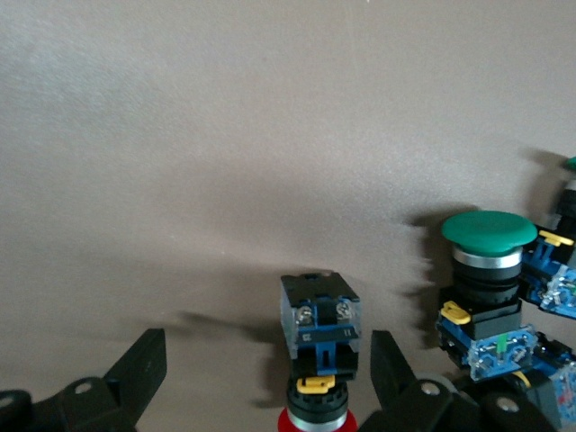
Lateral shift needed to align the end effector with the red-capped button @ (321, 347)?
right: 2.3 centimeters
